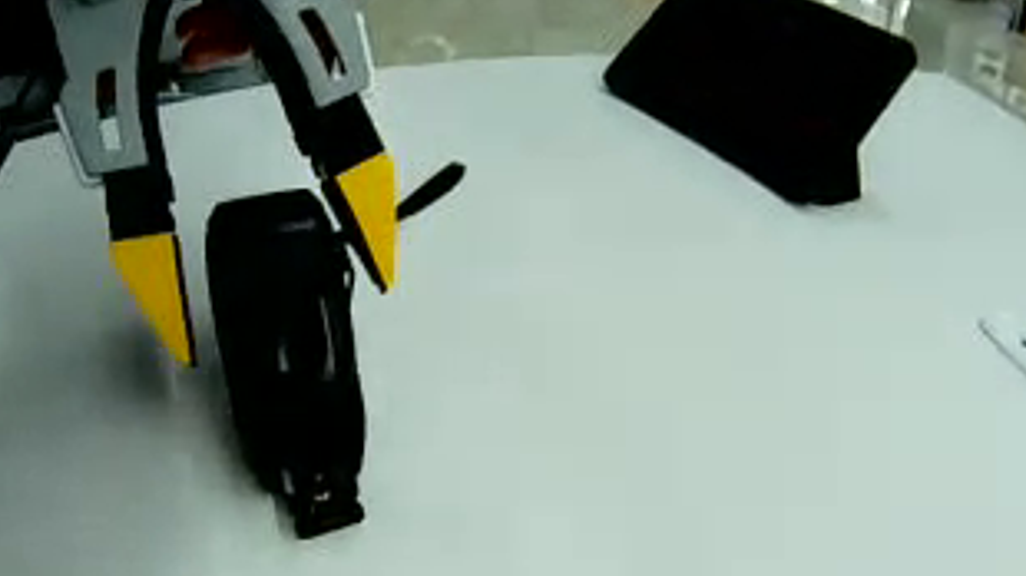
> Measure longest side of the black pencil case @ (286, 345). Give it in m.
about 0.114 meters
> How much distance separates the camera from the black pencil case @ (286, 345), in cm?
about 22.0 centimeters
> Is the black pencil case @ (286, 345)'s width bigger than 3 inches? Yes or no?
no
